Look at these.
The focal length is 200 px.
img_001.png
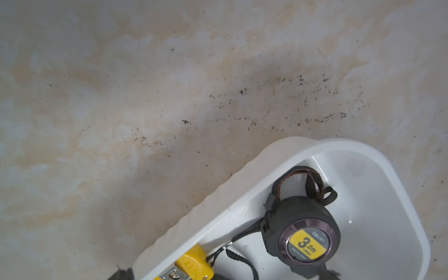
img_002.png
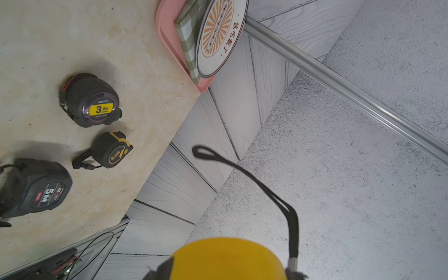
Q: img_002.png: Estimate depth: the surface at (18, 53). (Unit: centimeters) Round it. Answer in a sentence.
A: As far as I can tell, the surface at (18, 53) is 20 cm from the camera.
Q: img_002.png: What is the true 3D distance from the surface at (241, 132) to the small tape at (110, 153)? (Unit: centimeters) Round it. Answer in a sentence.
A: The direct distance between the surface at (241, 132) and the small tape at (110, 153) works out to 40 cm.
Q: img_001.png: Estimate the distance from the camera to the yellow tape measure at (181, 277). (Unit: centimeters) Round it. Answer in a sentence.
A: Relative to the camera, the yellow tape measure at (181, 277) sits at a depth of 17 cm.
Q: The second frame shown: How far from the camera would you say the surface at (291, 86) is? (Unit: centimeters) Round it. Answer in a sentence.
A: Relative to the camera, the surface at (291, 86) sits at a depth of 65 cm.
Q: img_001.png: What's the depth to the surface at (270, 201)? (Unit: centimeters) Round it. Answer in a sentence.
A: The range from the camera to the surface at (270, 201) is 18 cm.
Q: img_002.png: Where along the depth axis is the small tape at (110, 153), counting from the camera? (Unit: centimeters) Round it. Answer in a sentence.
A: The camera is separated from the small tape at (110, 153) by 33 cm.
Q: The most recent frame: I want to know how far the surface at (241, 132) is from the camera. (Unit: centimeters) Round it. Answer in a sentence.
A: Relative to the camera, the surface at (241, 132) sits at a depth of 65 cm.
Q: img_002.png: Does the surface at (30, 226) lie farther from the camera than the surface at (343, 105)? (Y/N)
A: N
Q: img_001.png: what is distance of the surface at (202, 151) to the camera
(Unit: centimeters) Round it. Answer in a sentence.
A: The camera depth at the surface at (202, 151) is 17 cm.
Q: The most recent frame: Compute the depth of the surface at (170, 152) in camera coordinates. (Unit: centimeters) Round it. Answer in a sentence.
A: The z-distance from the camera to the surface at (170, 152) is 64 cm.
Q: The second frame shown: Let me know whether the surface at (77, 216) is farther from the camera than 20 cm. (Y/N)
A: Y
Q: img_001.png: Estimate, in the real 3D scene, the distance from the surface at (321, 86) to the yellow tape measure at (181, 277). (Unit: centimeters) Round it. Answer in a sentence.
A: Taking depth into account, the surface at (321, 86) and the yellow tape measure at (181, 277) are 20 cm apart.
